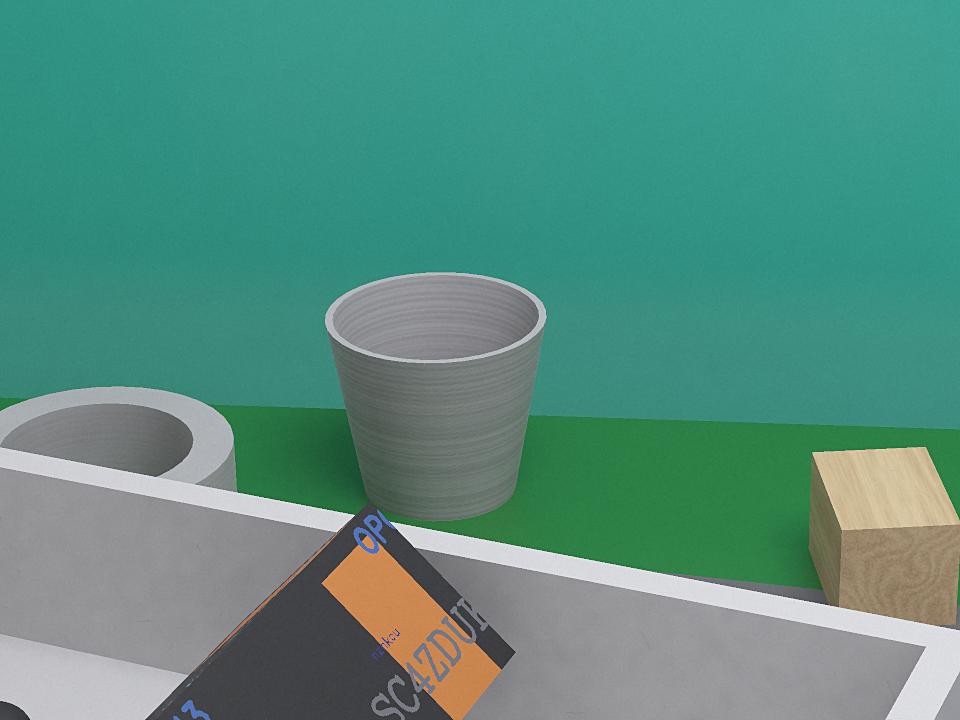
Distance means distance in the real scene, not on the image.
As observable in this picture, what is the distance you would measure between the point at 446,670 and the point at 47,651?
0.208 meters

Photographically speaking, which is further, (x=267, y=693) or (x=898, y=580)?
(x=898, y=580)

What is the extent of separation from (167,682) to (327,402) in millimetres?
341

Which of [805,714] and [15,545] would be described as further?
[15,545]

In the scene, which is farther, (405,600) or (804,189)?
(804,189)

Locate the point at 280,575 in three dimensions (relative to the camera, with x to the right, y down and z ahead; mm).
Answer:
(-71, 76, 1021)

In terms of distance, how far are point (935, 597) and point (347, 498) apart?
0.251 meters

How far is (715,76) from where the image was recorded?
1286 mm

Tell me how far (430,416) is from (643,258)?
0.729 feet

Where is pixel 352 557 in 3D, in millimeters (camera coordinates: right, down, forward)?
(-41, 64, 936)

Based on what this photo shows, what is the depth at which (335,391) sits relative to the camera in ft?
4.509

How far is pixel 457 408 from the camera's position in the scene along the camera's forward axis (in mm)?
1137

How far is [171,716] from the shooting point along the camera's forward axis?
33.17 inches

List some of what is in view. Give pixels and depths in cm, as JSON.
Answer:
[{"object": "block", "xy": [885, 534], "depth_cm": 106.7}]

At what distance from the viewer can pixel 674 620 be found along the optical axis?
962 millimetres

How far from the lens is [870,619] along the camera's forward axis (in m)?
0.943

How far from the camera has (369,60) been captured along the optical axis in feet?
4.270

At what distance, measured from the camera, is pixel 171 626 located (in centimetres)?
105.1
